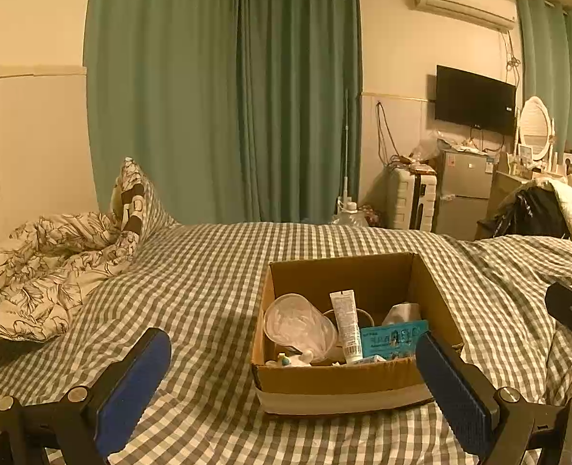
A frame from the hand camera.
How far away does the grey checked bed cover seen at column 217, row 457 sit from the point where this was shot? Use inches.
roughly 9.6 inches
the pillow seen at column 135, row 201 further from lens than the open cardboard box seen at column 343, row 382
yes
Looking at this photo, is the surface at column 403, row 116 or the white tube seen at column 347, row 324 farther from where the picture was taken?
the surface at column 403, row 116
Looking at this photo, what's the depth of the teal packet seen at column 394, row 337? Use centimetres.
roughly 33.3 centimetres
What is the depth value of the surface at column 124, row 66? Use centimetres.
roughly 83.7 centimetres
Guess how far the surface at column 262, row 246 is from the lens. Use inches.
roughly 26.8 inches
